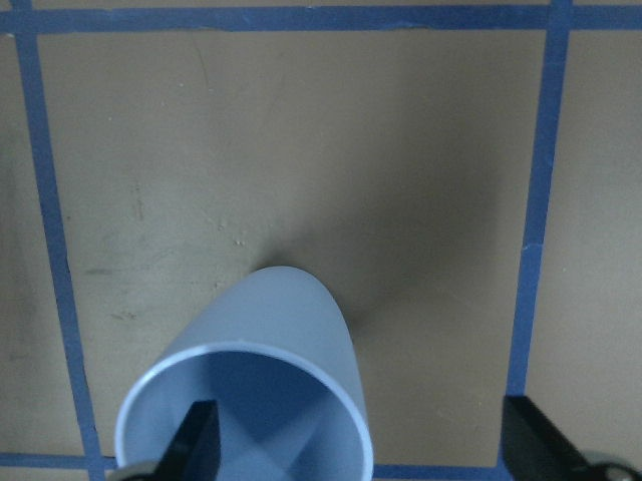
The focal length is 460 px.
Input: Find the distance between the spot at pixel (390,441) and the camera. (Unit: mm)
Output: The depth is 258 millimeters.
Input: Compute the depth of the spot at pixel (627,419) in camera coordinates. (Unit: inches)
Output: Approximately 9.8 inches.
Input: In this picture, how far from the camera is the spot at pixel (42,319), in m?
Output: Somewhere near 0.245 meters.
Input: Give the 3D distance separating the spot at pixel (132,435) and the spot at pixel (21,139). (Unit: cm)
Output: My estimate is 15.6 centimeters.
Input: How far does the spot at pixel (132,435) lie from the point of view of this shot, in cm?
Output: Roughly 14.5 centimeters from the viewpoint.
